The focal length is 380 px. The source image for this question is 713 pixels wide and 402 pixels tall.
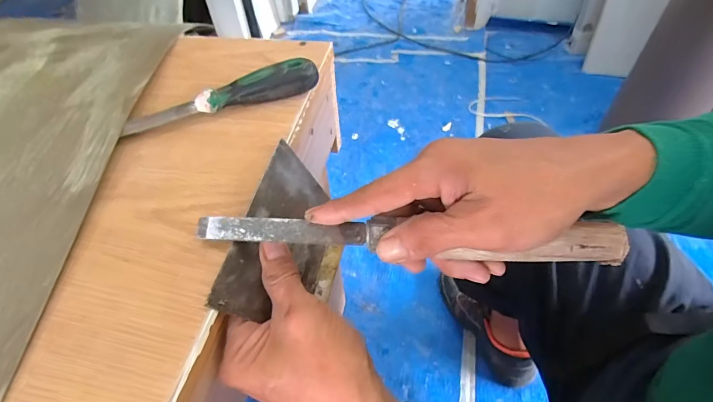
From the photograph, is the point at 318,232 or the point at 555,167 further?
the point at 318,232

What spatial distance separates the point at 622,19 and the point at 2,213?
1674 mm

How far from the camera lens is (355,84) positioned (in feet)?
4.959

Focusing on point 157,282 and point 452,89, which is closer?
point 157,282

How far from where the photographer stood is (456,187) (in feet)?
0.734

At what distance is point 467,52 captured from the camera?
5.245ft

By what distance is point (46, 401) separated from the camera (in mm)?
206

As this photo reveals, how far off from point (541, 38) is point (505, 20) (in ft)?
0.603

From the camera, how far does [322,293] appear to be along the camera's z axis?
1.020 ft

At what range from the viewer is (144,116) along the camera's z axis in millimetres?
346

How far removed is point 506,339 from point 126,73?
71.6cm

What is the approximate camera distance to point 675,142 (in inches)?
9.77

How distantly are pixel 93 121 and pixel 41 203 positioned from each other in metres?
0.091

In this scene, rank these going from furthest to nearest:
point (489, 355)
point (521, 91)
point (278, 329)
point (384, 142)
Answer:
1. point (521, 91)
2. point (384, 142)
3. point (489, 355)
4. point (278, 329)

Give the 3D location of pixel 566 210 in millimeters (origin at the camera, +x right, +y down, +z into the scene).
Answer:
(119, 5, 216)

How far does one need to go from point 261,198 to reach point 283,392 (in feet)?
0.441

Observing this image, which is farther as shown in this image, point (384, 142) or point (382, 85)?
point (382, 85)

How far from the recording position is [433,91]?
4.827 feet

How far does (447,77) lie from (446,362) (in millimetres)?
1094

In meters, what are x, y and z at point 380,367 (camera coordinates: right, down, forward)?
(0.050, 0.351, 0.808)

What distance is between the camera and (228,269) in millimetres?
250

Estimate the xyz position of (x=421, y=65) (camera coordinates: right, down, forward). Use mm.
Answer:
(264, -545, 1541)

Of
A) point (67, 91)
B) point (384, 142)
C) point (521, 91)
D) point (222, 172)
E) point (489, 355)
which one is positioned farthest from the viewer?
point (521, 91)
